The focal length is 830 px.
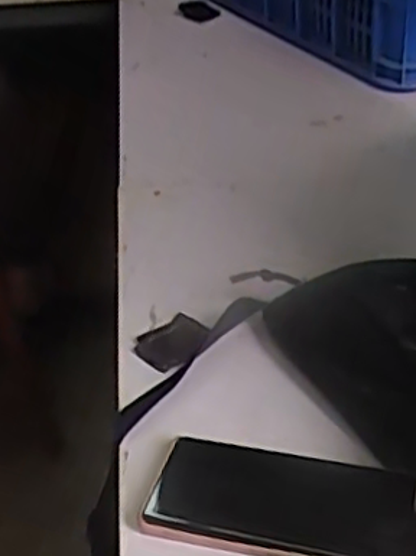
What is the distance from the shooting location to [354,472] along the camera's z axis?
510 mm

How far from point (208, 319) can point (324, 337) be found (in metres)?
0.103

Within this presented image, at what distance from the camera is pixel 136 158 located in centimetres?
94.0

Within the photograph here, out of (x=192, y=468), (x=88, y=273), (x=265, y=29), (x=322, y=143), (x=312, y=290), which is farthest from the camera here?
(x=88, y=273)

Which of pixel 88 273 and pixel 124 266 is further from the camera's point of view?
pixel 88 273

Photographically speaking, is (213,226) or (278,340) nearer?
(278,340)

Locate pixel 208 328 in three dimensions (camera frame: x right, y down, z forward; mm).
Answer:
(1, 41, 665)

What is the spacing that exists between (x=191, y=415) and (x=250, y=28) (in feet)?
2.811

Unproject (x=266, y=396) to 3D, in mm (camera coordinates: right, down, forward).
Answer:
(42, 85, 589)

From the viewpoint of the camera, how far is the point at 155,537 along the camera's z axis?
1.628 ft

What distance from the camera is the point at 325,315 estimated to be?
2.001 ft

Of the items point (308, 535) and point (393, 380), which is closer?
point (308, 535)

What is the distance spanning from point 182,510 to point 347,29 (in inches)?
30.99

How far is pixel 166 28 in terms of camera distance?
52.51 inches

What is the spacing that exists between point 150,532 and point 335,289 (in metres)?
0.229

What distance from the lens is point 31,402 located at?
5.790ft

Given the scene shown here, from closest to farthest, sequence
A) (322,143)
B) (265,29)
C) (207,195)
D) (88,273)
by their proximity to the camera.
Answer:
(207,195)
(322,143)
(265,29)
(88,273)

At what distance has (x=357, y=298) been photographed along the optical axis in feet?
1.969

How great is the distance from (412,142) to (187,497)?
22.26 inches

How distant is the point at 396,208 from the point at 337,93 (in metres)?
0.294

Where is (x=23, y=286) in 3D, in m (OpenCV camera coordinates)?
(-0.363, 0.020, 1.697)

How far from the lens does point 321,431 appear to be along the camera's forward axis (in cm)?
54.8

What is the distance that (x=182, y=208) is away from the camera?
0.844 meters
